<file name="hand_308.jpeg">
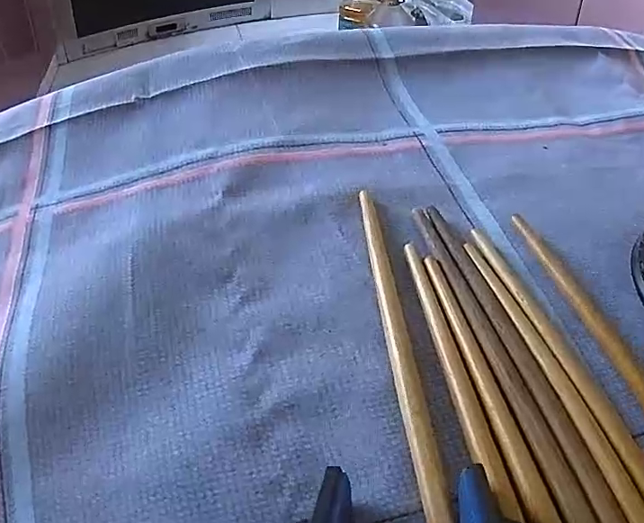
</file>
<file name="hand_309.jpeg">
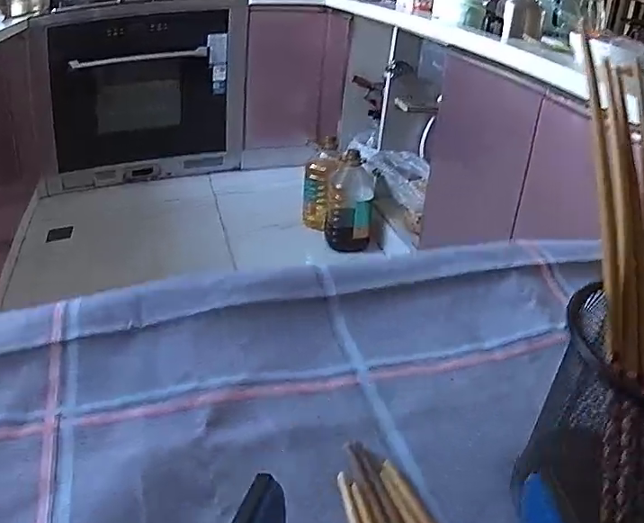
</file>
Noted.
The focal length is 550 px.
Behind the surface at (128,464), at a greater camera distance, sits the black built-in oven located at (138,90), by 1942 mm.
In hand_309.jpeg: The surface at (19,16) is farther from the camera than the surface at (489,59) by 803 mm.
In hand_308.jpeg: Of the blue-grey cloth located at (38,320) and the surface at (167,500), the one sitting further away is the blue-grey cloth located at (38,320).
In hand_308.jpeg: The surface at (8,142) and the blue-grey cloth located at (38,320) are 123 mm apart.
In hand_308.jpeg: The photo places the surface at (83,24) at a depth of 2027 mm.
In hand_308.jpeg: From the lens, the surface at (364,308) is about 164 mm away.
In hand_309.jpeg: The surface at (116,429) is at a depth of 241 mm.
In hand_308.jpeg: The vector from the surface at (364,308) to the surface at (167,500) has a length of 79 mm.
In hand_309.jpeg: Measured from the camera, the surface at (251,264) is 1824 mm away.
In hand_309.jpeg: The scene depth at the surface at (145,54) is 2098 mm.
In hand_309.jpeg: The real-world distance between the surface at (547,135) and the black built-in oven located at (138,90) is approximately 1742 mm.
